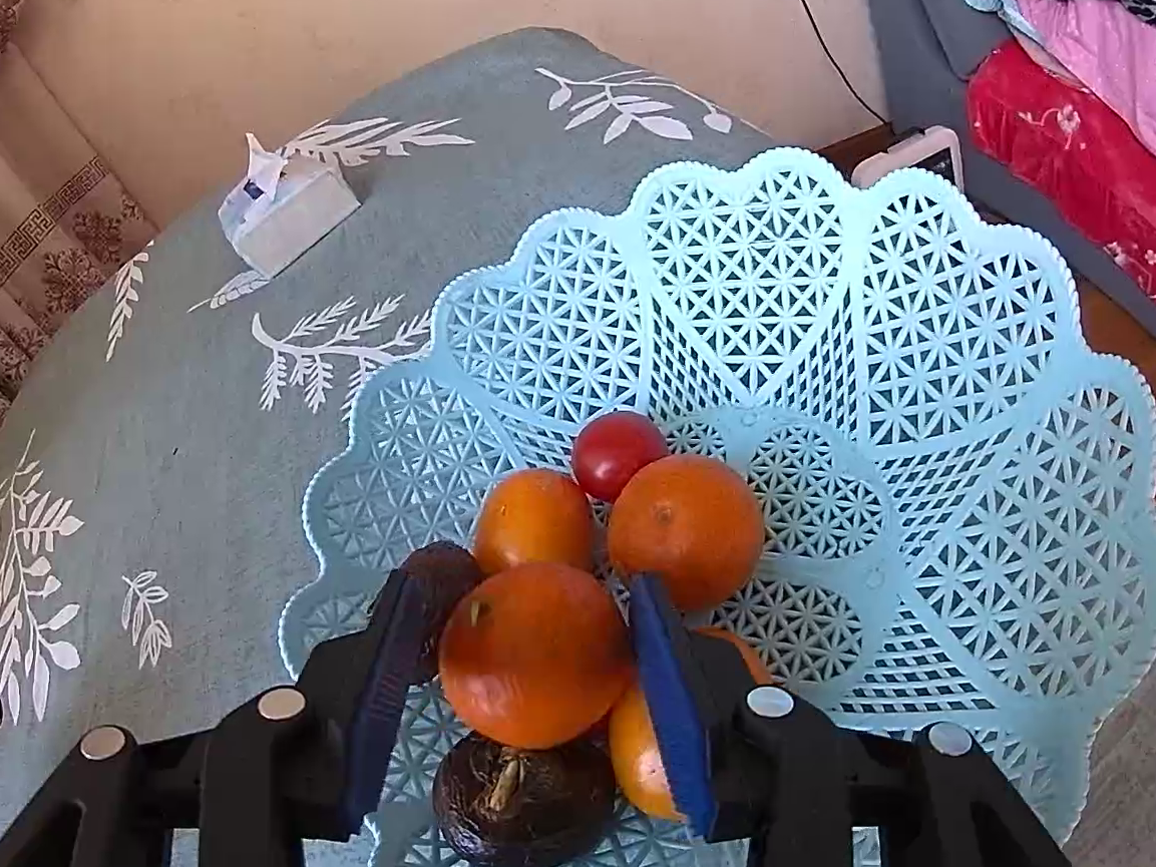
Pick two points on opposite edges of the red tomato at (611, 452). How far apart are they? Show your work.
Real size ~ 2.7 cm
Endpoints: (577, 482), (650, 419)
Apparent size = sqrt((650 - 577)**2 + (482 - 419)**2) = 96 px
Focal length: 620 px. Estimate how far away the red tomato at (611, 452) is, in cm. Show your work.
Depth = focal length * real size / apparent size = 620 * 2.7 / 96 = 17.4 cm
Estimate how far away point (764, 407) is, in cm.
18.2
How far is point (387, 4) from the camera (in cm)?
94.8
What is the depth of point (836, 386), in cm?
16.7
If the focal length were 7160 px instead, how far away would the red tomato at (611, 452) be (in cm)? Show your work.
Depth = focal length * real size / apparent size = 7160 * 2.7 / 96 = 201.4 cm
